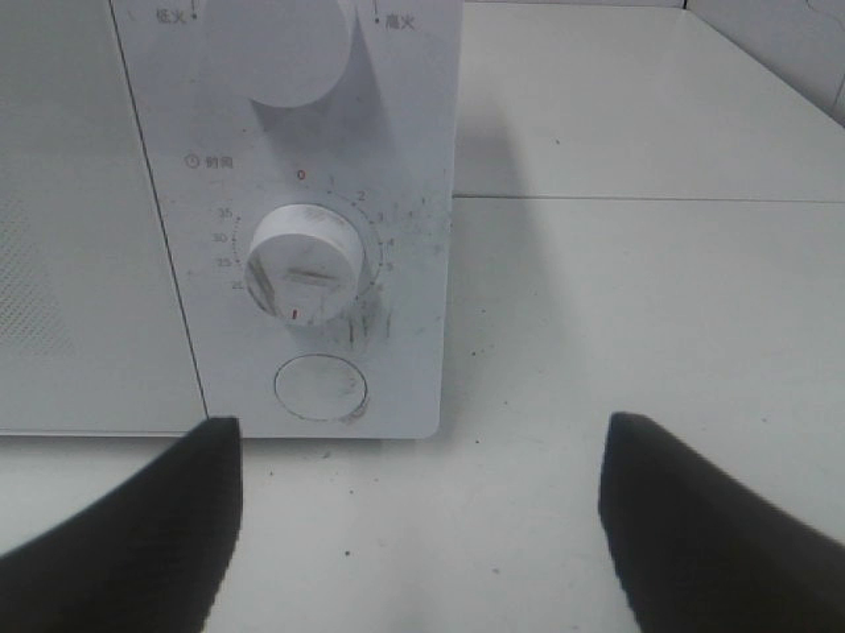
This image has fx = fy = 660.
- Is the round button less than 2 centimetres in width?
- nope
- Looking from the timer knob in the image, is the round button up or down?
- down
- At a 1.8 centimetres opening, is the timer knob too wide for the gripper fingers?
- yep
